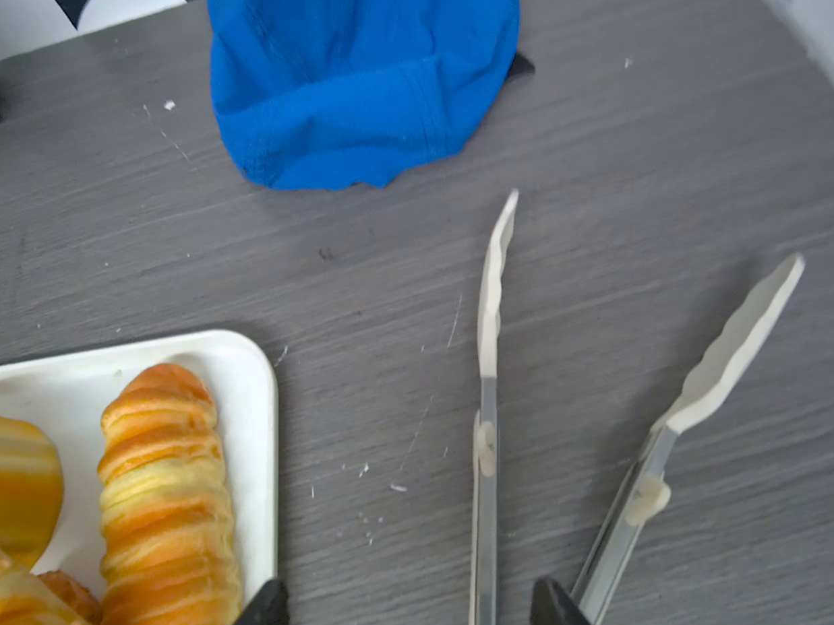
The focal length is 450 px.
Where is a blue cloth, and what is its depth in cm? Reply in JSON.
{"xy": [362, 27], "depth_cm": 30.1}
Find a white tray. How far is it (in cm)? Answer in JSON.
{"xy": [56, 392], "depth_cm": 24.6}
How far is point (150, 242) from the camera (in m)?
0.279
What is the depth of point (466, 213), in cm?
25.5
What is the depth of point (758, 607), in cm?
17.2
